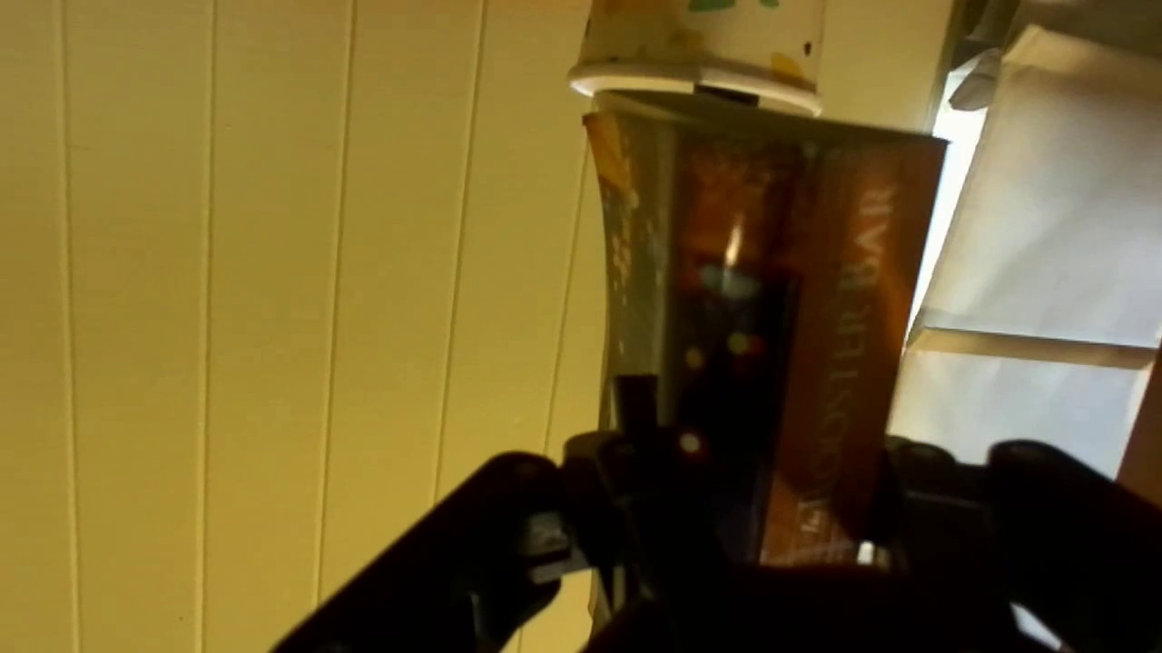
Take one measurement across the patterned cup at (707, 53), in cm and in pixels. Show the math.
Physical size: about 7.4 cm
Edge pixels: (581, 49), (818, 57)
Size in pixels = sqrt((818 - 581)^2 + (57 - 49)^2) = 237 px
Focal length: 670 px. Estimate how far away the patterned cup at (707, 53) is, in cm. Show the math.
Depth = focal length * physical size / size in pixels = 670 * 7.4 / 237 = 20.9 cm
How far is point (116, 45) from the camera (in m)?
0.407
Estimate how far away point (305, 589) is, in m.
0.520
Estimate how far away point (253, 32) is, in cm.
41.8
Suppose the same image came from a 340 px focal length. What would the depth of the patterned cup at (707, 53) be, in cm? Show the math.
Depth = focal length * physical size / size in pixels = 340 * 7.4 / 237 = 10.6 cm
